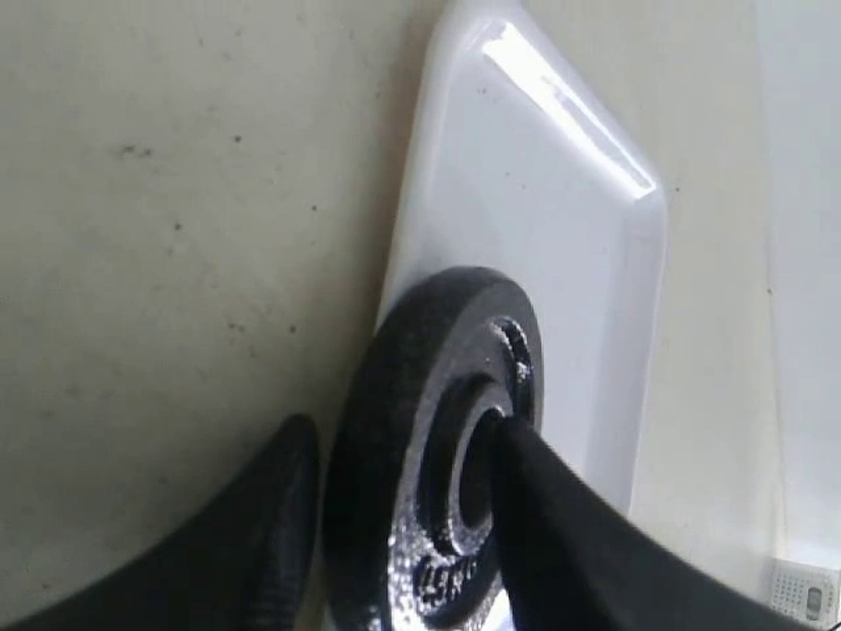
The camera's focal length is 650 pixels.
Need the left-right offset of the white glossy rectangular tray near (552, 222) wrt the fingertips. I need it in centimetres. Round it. 5 centimetres to the right.
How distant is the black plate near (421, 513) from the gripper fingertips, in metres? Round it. 0.02 metres.
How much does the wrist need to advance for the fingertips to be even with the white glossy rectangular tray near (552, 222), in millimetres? 120 millimetres.
